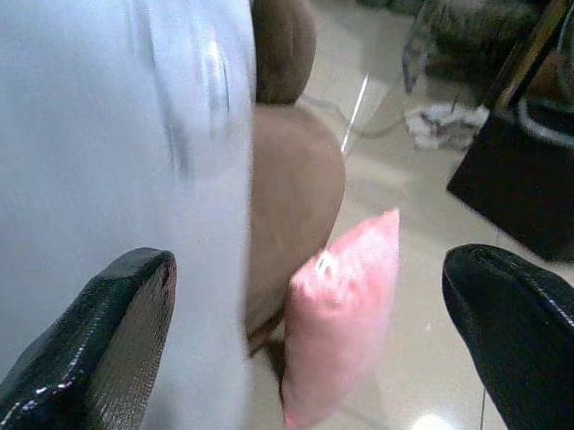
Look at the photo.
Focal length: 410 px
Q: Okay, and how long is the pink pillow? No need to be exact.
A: about 380 mm
